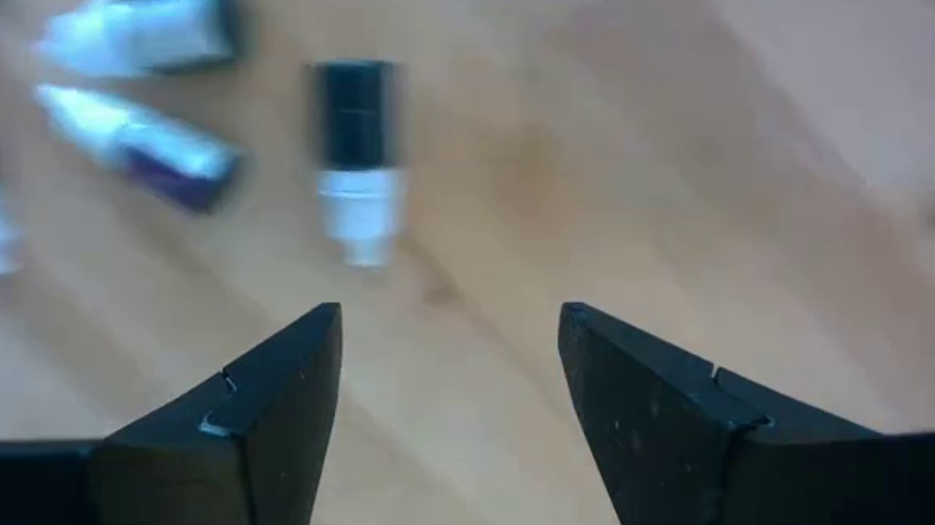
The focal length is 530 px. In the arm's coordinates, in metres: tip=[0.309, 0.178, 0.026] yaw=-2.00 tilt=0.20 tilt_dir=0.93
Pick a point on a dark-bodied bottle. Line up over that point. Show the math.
Dark-bodied bottle: pixel (355, 145)
Spot straight below the gripper: (477, 275)
Offset right in the image ≈ -0.027 m
Offset up in the image ≈ 0.036 m
Image right, in the arm's axes = (cos(yaw), sin(yaw)) = (cos(-2.00), sin(-2.00)) = (-0.416, -0.909)
Image up, in the arm's axes = (-sin(yaw), cos(yaw)) = (0.909, -0.416)
Move = offset right · image right + offset up · image up = -0.027 · (-0.416, -0.909) + 0.036 · (0.909, -0.416) = (0.044, 0.010) m
New position = tip + move = (0.309, 0.178) + (0.044, 0.010) = (0.353, 0.188) m
Length of the move = √(0.044² + 0.010²) = 0.045 m
Lined up before the move (within 0.02 m)? 0.045 ≥ 0.02, so no
